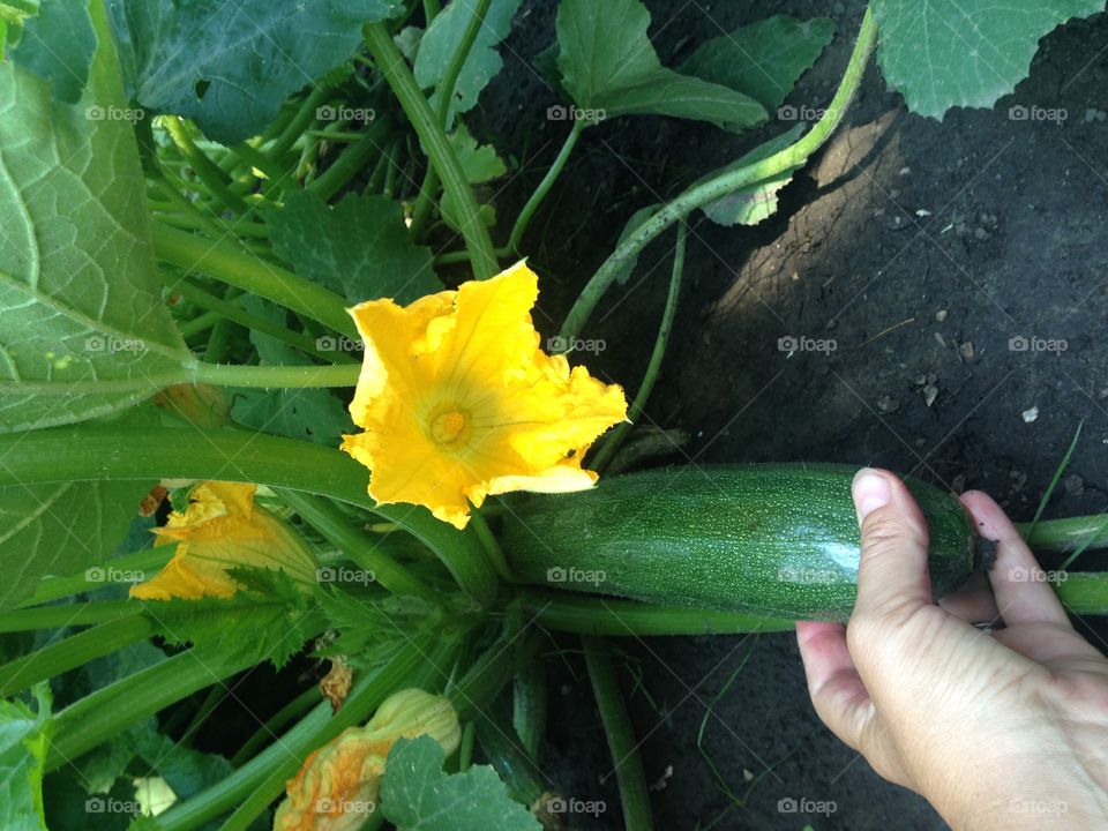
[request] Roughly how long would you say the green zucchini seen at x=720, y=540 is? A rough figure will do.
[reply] It comes to about 0.21 meters.
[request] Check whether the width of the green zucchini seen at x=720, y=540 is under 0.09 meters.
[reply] Yes.
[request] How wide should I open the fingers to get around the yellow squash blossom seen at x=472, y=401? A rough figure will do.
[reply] I'd say 0.10 meters.
